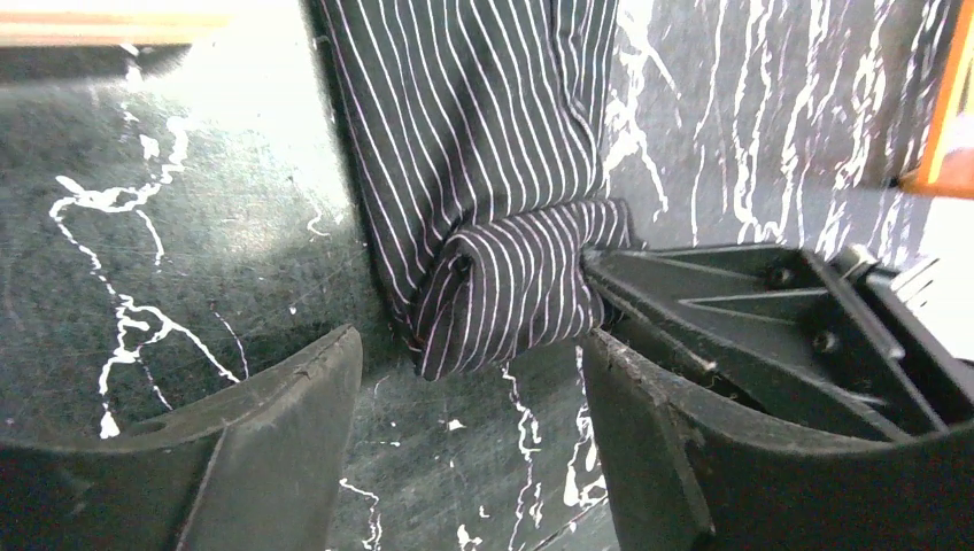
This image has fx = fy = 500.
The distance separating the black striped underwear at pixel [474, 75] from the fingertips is 8.1 centimeters.
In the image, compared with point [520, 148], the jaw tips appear lower.
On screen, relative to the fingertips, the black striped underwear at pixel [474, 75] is higher.
